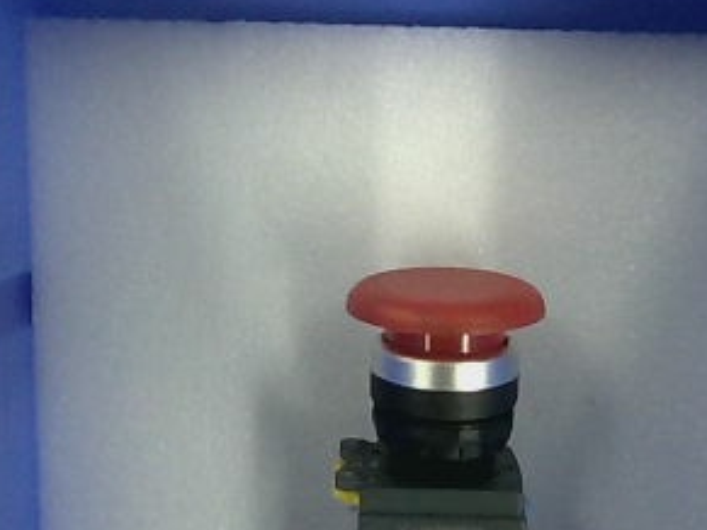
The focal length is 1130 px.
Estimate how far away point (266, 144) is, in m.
0.239
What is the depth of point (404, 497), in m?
0.216
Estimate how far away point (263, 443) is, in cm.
24.8
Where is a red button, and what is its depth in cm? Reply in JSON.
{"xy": [438, 314], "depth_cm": 20.8}
